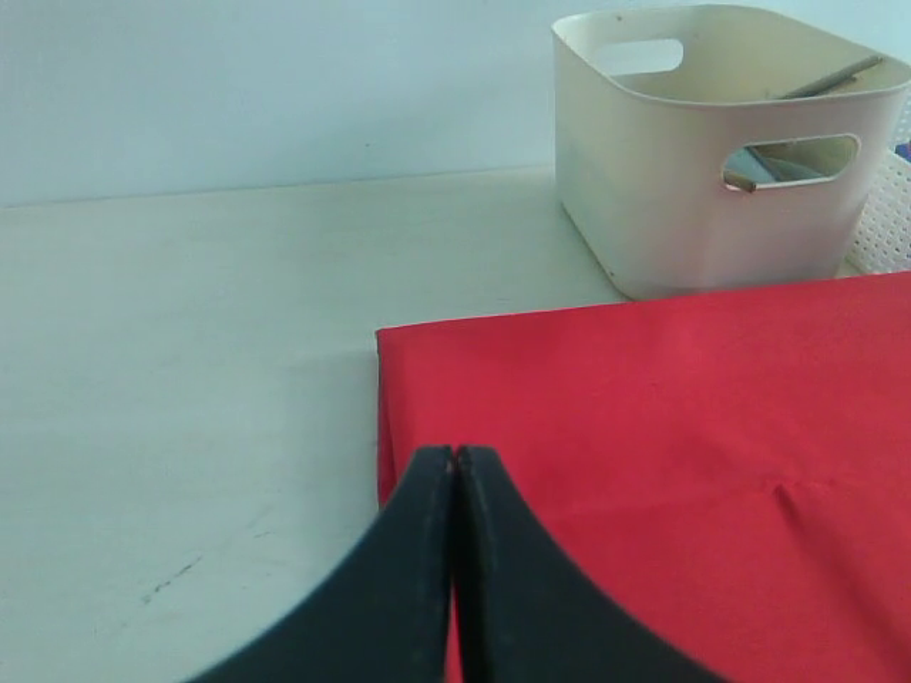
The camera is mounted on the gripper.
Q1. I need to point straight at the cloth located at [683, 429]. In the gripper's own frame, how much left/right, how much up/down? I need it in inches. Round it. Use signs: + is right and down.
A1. (5, 4)

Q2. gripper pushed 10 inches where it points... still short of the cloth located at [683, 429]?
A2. no

